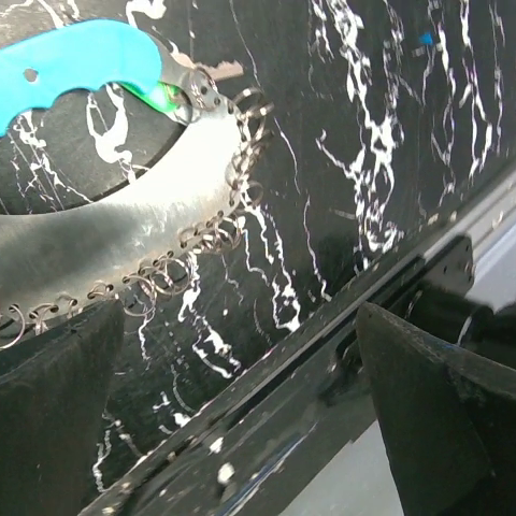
(1) In image coordinates, is the end effector's position left of the blue grip at <86, 54>?
a) Yes
b) No
Solution: b
(2) Which way along the left-right axis of the frame is the silver plate at <27, 262> from the hand?
a) right
b) left
Solution: b
(3) Determine whether a 0.24 meters forward translation of the gripper leaves the fingertips short of the point level with the blue grip at <86, 54>.
a) Yes
b) No
Solution: b
(4) Hey, in this wrist-cam shot, is the blue grip at <86, 54> down or up from the silver plate at <27, 262>?
a) down
b) up
Solution: b
